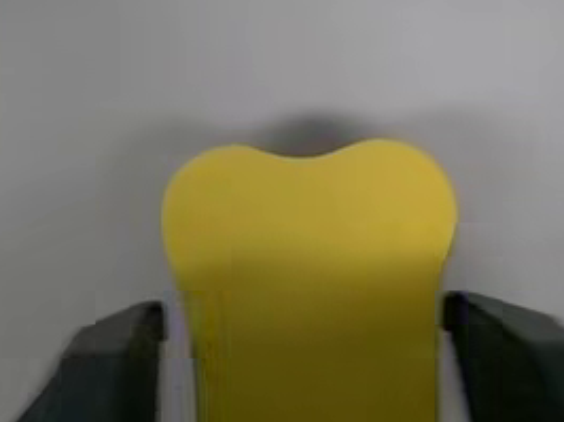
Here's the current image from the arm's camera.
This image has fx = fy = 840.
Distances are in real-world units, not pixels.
Between point [270, 179] and point [204, 206], the distance is 0.8 cm.
Looking through the camera, point [204, 206] is about 9.7 cm away.
The camera's distance to point [401, 157] comes out to 9.9 cm.
The depth of point [263, 179] is 9.7 cm.
The photo places point [183, 230] at a depth of 9.6 cm.
Seen from the camera, point [270, 179] lies at a depth of 9.7 cm.
Measured from the camera, point [64, 28] is 11.6 cm away.
The distance between the lens and point [13, 261] is 11.2 cm.
